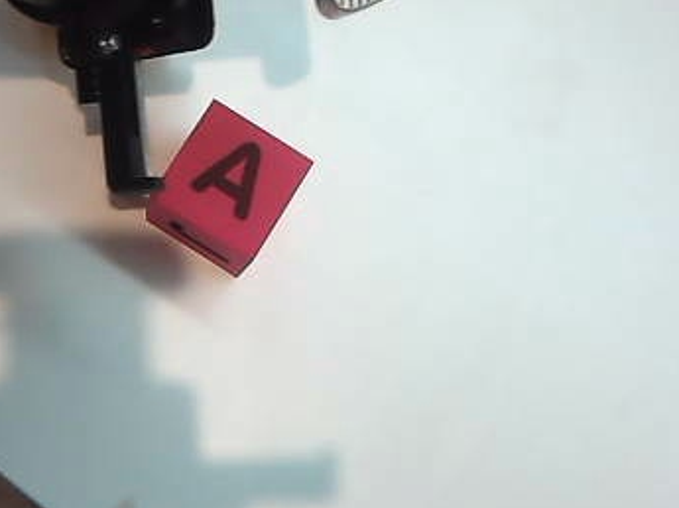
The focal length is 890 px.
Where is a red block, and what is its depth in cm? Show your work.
Position in the image: (233, 178)
Endpoints: (175, 156), (277, 220)
Size in pixels = √((277 - 175)² + (220 - 156)²) = 120 px
Actual size ≈ 5.0 cm
Depth = focal length · actual size / size in pixels = 890 · 5.0 / 120 = 37.1 cm
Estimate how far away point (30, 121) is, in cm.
41.6
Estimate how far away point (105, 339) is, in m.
0.40
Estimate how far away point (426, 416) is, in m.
0.41
